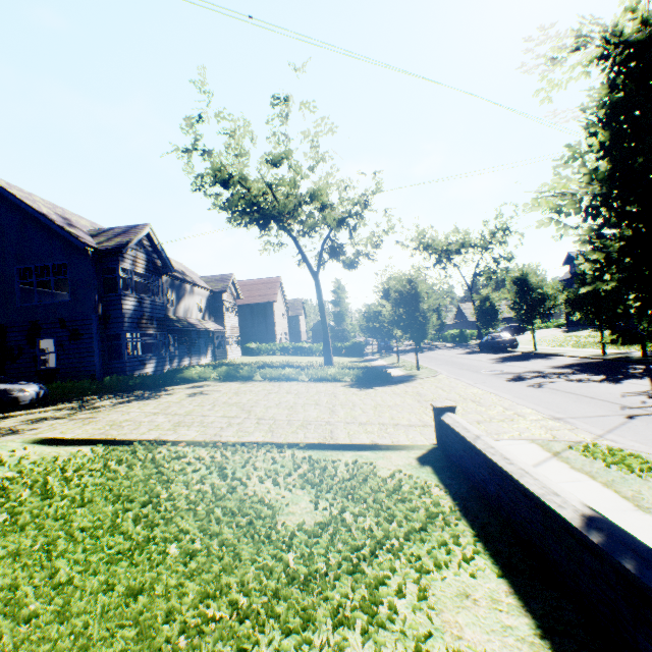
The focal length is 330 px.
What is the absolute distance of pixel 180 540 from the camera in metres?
4.12

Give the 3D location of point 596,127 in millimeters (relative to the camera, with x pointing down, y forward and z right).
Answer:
(-2170, 3570, 2962)

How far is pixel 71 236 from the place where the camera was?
52.9 ft

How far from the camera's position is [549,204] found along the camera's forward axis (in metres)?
4.75

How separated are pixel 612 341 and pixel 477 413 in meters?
25.1

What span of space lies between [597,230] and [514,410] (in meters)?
6.24

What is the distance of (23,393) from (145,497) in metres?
11.6

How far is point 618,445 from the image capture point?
623cm

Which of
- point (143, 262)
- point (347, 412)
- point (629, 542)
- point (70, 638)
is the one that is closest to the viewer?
point (629, 542)

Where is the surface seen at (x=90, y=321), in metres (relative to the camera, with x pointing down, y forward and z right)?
(-0.23, 16.47, -11.91)

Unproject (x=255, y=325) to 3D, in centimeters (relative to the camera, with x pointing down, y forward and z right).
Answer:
(-7, 4491, -975)

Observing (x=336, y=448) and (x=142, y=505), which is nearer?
(x=142, y=505)

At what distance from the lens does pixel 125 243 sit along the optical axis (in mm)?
16844

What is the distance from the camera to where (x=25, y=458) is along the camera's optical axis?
664 centimetres

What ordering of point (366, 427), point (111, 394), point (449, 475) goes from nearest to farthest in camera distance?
point (449, 475), point (366, 427), point (111, 394)

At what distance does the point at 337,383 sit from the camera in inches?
663

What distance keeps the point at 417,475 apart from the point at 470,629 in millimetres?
3126

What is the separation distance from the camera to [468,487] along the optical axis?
17.7 ft

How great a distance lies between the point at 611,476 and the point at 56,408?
16.6 meters

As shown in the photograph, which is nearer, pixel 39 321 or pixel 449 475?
pixel 449 475

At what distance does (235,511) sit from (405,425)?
5377mm

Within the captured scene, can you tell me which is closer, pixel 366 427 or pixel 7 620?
pixel 7 620

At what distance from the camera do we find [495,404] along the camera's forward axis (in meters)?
10.4
